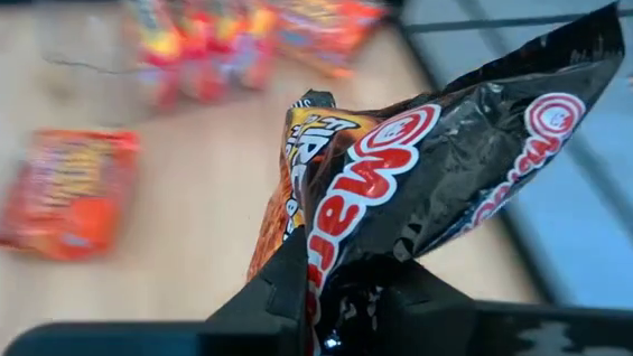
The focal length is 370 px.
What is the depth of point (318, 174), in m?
0.096
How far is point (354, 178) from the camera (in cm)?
8.2
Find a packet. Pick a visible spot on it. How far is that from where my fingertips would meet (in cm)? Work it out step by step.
Where the fingertips would meet: at (318, 250), depth ≈ 10.9 cm
Packet: at (67, 194), depth ≈ 36.1 cm
Forward = object depth - fingertip depth = 36.1 - 10.9 = 25.2 cm
Right of the fingertips ≈ -22.5 cm
Down from the fingertips ≈ -1.3 cm
Straight-line distance = √(forward² + right² + down²) = √(25.2² + (-22.5)² + (-1.3)²) = 33.8 cm
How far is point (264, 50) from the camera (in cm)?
43.8
